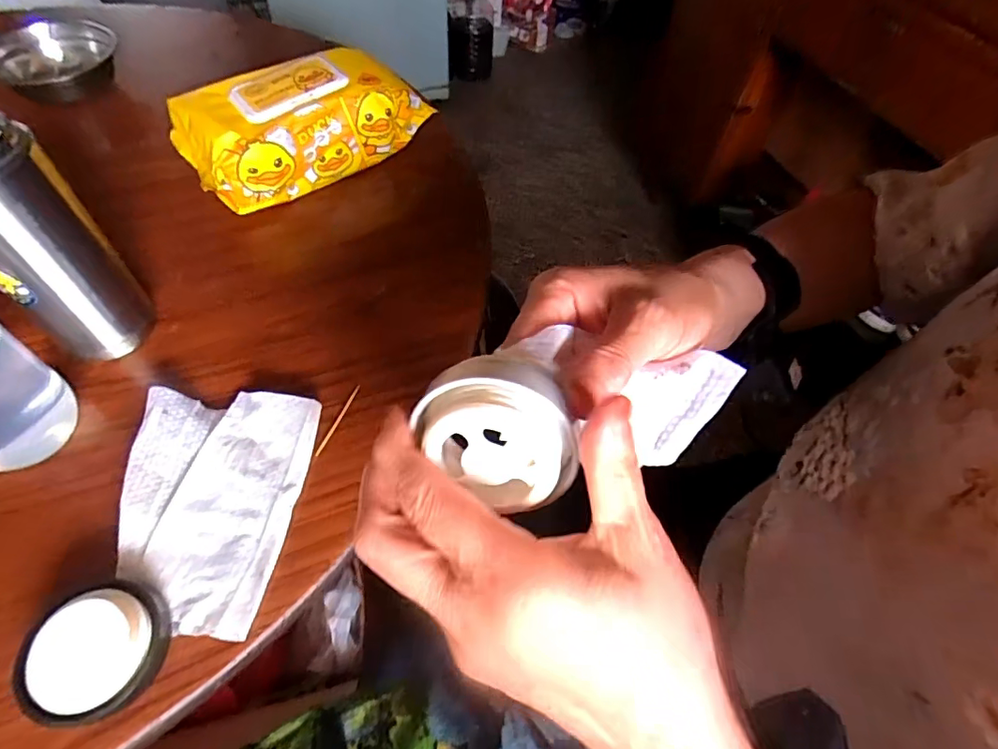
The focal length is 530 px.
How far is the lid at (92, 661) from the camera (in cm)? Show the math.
Opposite edges: (18, 653), (167, 652)
Real span: about 7.5 cm
Span in pixels = sqrt((167 - 18)^2 + (653 - 652)^2) = 149 px
Distance from the camera = focal length * real span / span in pixels = 530 * 7.5 / 149 = 26.7 cm
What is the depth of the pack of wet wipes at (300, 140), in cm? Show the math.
Opposite edges: (188, 164), (415, 90)
Real span: about 22.6 cm
Span in pixels = sqrt((415 - 188)^2 + (164 - 90)^2) = 239 px
Distance from the camera = focal length * real span / span in pixels = 530 * 22.6 / 239 = 50.1 cm
